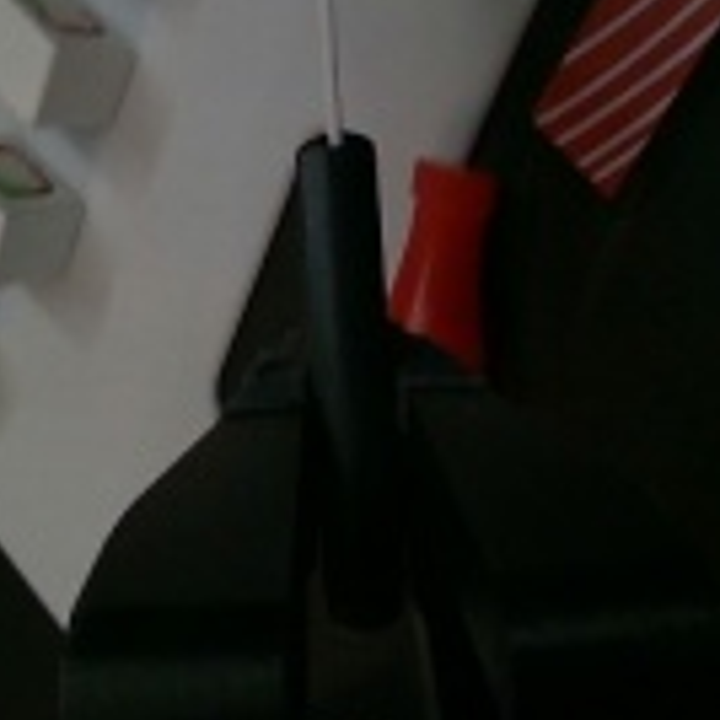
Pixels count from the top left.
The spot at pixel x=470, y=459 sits 10 centimetres from the camera.
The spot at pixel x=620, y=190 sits 21 centimetres from the camera.
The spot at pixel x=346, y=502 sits 11 centimetres from the camera.
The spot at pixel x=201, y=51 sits 25 centimetres from the camera.
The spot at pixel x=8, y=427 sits 30 centimetres from the camera.
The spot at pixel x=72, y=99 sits 24 centimetres from the camera.
